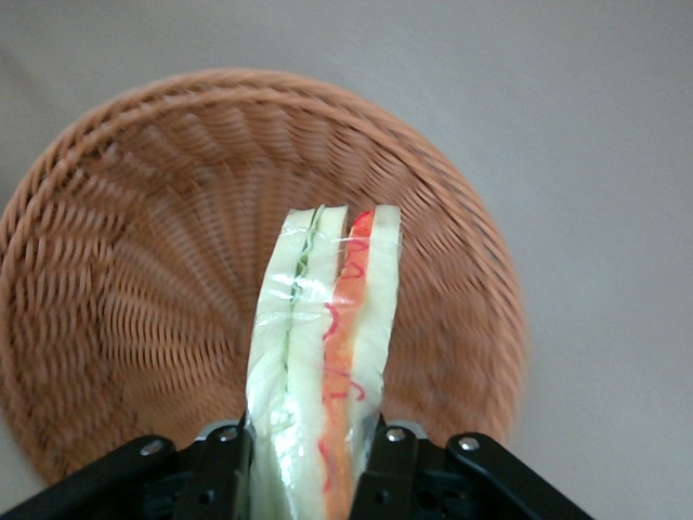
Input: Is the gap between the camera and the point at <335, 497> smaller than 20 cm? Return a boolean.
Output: true
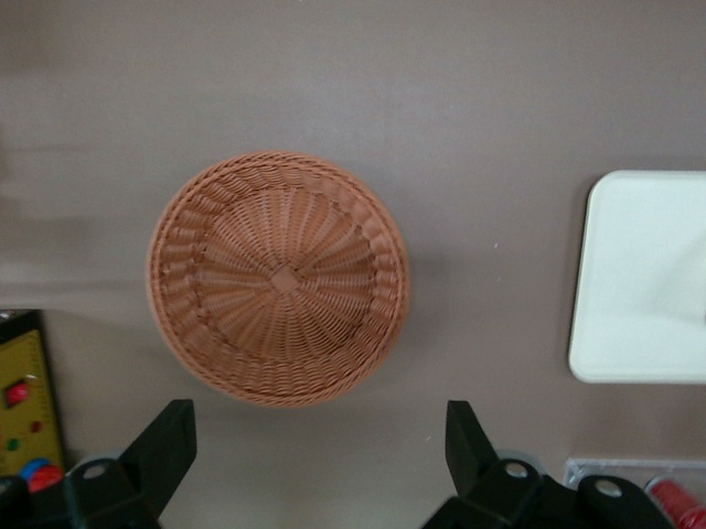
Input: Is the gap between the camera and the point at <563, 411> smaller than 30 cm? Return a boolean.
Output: false
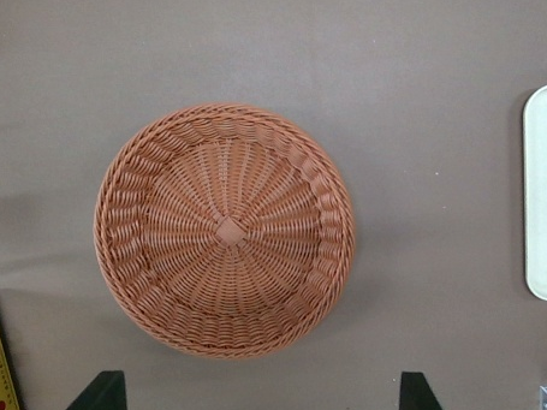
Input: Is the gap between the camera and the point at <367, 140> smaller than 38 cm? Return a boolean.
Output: false
